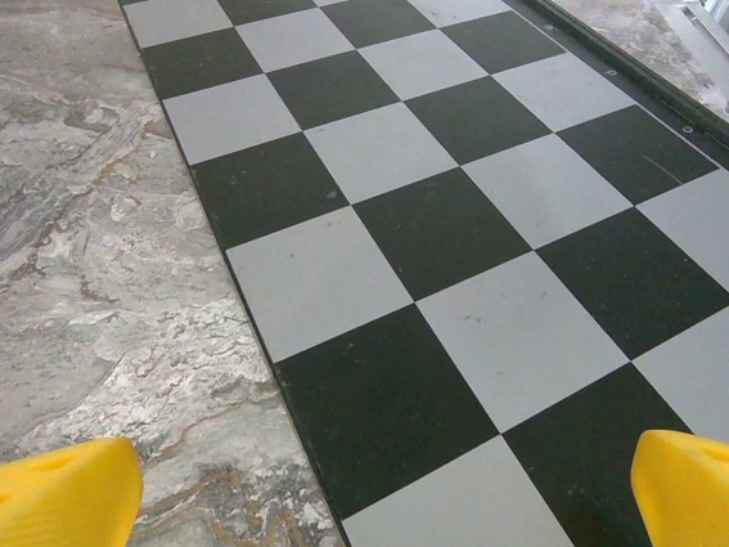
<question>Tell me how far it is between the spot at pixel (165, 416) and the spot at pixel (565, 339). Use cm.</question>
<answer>Roughly 12.0cm.</answer>
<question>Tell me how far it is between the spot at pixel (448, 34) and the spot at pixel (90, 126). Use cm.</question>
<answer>Roughly 17.2cm.</answer>
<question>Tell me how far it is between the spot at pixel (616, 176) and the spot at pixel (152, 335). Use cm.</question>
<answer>Roughly 16.5cm.</answer>
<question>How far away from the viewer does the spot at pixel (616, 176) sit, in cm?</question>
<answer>Roughly 16.1cm.</answer>
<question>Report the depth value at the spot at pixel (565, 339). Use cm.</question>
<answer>Roughly 12.7cm.</answer>
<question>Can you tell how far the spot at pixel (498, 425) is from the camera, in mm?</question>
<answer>Roughly 114mm.</answer>
